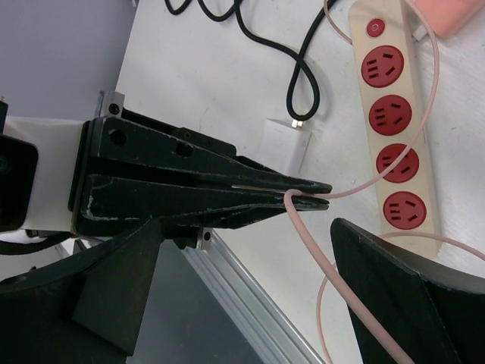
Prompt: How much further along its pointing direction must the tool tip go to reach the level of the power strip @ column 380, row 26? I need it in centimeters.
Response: I'd say 19.7 centimeters.

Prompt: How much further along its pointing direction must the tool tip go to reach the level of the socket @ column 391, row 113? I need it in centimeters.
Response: I'd say 14.1 centimeters.

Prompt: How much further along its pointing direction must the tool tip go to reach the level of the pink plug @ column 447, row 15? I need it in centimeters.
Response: I'd say 17.7 centimeters.

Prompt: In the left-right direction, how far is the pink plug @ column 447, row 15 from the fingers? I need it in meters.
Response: Roughly 0.162 meters right.

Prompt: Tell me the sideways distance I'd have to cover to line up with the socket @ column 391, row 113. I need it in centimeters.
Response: 13.0 centimeters right to line up with the socket @ column 391, row 113.

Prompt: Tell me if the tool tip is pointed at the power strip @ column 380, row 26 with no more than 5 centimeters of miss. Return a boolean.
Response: false

